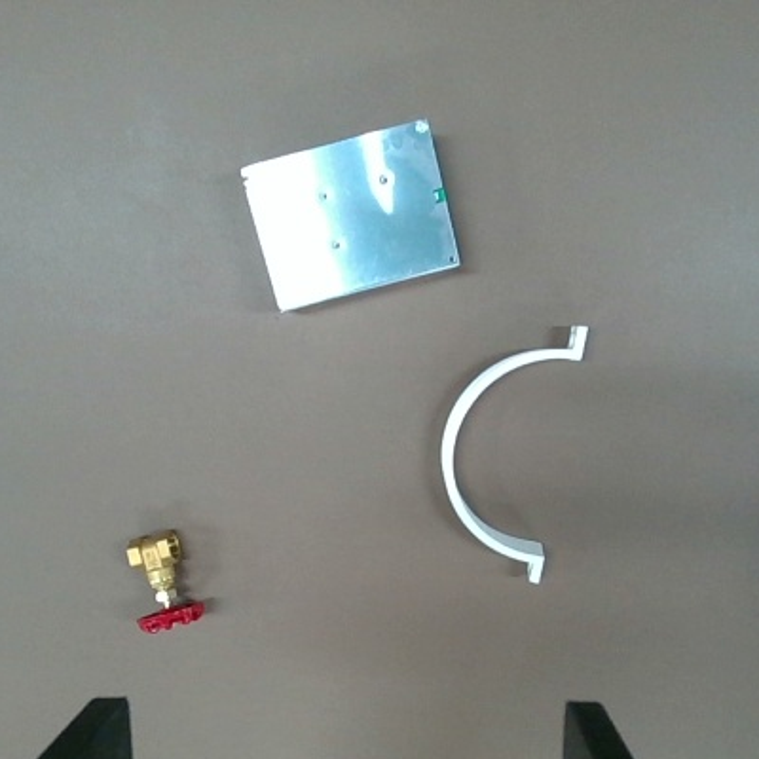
Q1. Camera distance of the brass valve located at x=156, y=555, in centimeters?
A1. 57.2

Q2. The silver metal plate located at x=351, y=213 — how wide is it in reality, in centimeters?
A2. 12.9

Q3. The silver metal plate located at x=351, y=213 is how far from the brass valve located at x=156, y=555, in centimeters?
A3. 29.6

